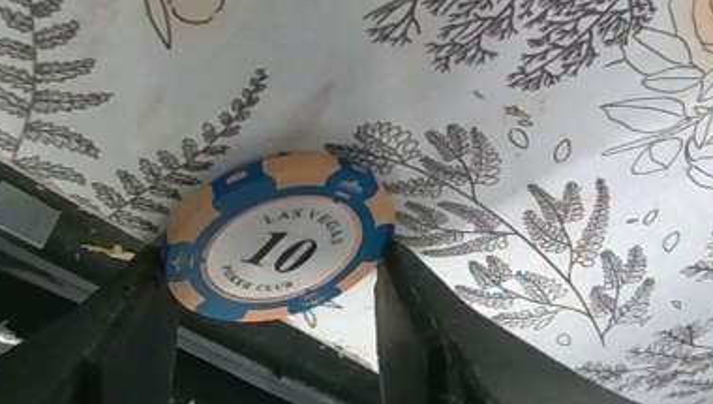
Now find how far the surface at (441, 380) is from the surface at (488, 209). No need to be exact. Approximately 7cm
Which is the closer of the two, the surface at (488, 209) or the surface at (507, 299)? The surface at (488, 209)
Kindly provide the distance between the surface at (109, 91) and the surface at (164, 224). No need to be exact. Approximately 3cm
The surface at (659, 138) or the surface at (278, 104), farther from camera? The surface at (659, 138)
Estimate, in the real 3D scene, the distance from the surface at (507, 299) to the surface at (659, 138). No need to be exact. Approximately 5cm
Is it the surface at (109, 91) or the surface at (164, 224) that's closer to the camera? The surface at (109, 91)
